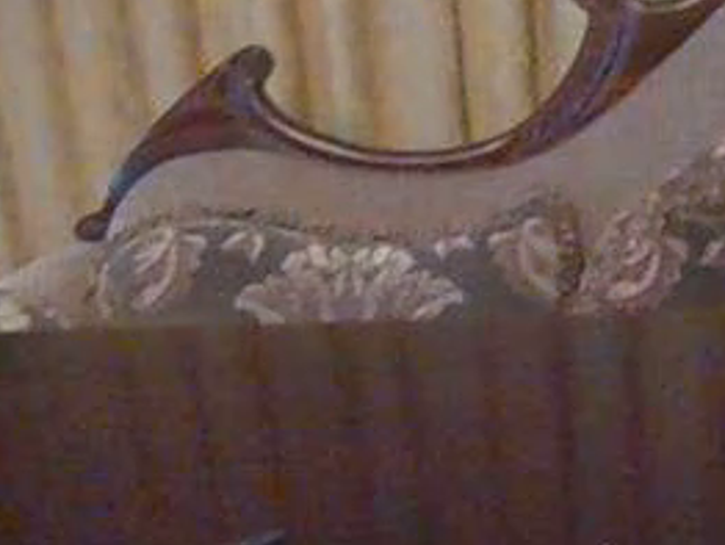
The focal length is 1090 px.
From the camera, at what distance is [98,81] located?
8.133 ft

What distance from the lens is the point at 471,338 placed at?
0.526 metres

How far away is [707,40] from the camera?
5.248 ft

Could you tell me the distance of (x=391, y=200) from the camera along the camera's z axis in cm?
171.0

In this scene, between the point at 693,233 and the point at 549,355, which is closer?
the point at 549,355

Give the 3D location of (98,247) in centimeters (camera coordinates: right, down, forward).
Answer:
(-43.7, -4.0, 188.8)

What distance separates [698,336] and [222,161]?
1379mm

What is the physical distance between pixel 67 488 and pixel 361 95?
192.2 cm

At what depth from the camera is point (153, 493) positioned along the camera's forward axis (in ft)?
1.371

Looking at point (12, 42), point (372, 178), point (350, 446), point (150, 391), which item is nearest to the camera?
point (350, 446)

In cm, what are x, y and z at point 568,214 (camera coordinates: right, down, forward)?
(30.9, -8.6, 159.7)

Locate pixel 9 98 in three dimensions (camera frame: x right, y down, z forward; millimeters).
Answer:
(-775, -386, 2529)

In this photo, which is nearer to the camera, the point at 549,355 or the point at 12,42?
the point at 549,355

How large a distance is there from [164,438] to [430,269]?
3.637 ft

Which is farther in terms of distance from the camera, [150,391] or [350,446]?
[150,391]

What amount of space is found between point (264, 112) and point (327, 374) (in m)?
1.350

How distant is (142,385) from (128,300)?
1112mm

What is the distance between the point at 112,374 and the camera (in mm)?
545

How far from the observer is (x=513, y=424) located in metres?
0.432

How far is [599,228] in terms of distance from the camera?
159.6cm

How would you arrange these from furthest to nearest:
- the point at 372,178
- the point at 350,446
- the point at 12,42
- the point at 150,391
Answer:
the point at 12,42 → the point at 372,178 → the point at 150,391 → the point at 350,446

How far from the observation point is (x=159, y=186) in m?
1.839

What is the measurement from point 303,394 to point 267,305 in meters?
1.068
